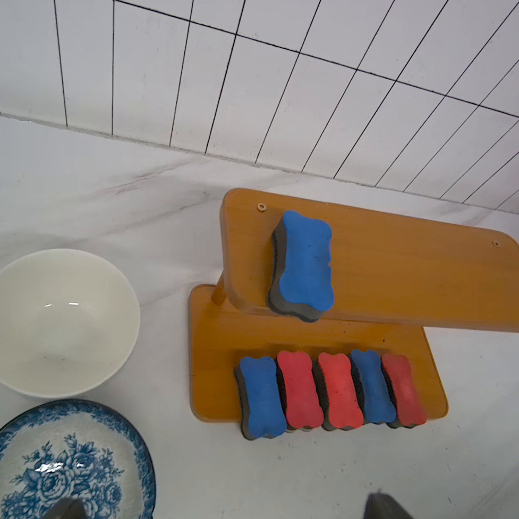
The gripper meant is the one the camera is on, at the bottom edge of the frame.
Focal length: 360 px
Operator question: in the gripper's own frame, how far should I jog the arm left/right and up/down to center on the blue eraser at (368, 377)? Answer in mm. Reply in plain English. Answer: To center the blue eraser at (368, 377) on the tool axis, the gripper moves 154 mm right and 132 mm down.
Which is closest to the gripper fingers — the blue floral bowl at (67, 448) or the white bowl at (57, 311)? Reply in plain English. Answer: Between the blue floral bowl at (67, 448) and the white bowl at (57, 311), the end effector is closest to the blue floral bowl.
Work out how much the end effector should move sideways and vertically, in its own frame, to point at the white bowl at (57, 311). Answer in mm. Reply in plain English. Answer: To line the gripper up with the white bowl at (57, 311) in its own frame, it should move 144 mm left and 63 mm down.
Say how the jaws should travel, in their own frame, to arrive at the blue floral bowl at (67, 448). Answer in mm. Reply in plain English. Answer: The fingertips will meet the blue floral bowl at (67, 448) after a gripper-frame move of 113 mm left, 127 mm down and 137 mm forward.
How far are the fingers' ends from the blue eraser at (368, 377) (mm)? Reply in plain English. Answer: From the end effector fingertips to the blue eraser at (368, 377) it is 306 mm.
